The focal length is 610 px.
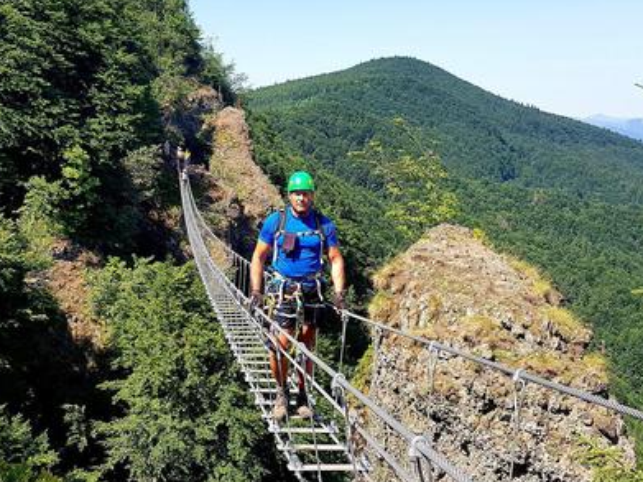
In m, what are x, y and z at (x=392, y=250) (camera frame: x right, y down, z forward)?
(5.40, 0.74, 47.44)

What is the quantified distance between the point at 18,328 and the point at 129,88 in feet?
39.3

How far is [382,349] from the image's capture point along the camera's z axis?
35.9 feet

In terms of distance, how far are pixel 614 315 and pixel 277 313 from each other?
69.1 meters

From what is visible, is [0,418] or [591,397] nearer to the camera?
[591,397]

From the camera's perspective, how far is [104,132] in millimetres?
21355

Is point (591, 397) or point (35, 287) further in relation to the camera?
point (35, 287)

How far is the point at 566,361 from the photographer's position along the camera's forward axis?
9.33 meters

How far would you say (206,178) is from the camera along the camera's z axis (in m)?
29.5

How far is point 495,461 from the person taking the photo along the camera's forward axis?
8524 mm

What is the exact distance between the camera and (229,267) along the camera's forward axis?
74.4ft

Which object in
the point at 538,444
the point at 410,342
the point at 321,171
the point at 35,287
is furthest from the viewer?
the point at 321,171

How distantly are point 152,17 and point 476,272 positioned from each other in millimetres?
33740

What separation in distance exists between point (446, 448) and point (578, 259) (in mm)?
73903

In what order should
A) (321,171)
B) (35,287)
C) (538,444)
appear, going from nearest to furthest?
(538,444) < (35,287) < (321,171)

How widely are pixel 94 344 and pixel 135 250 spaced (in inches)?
268

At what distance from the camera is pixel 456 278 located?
10.5 metres

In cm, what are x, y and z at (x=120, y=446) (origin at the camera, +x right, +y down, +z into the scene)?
(-471, 481, 1409)

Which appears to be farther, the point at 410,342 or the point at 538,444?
the point at 410,342

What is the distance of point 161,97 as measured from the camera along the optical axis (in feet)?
102

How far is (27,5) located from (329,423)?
20.9 m

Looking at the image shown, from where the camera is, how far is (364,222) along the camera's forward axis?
51471 mm

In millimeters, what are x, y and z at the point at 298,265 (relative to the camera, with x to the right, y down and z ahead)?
(-192, 198, 4909)
